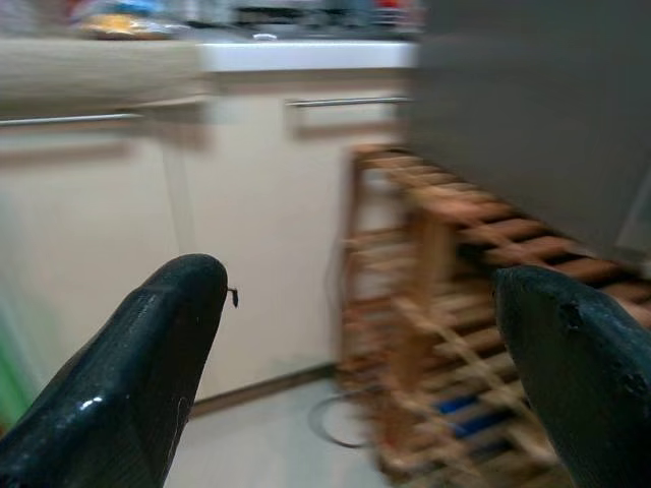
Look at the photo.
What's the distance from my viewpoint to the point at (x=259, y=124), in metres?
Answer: 0.627
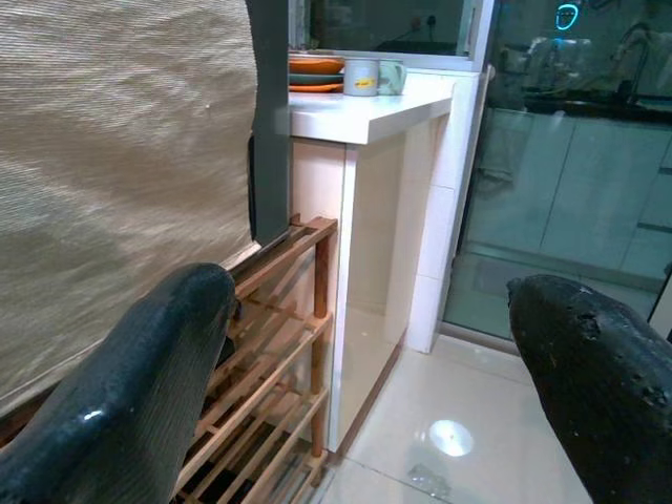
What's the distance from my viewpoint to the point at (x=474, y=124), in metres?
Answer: 1.034
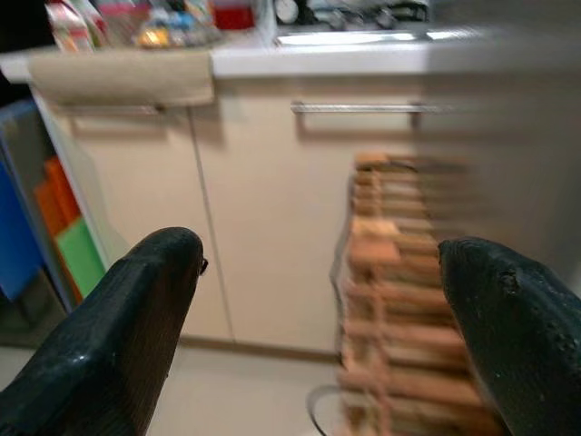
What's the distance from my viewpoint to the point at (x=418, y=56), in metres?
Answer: 0.528
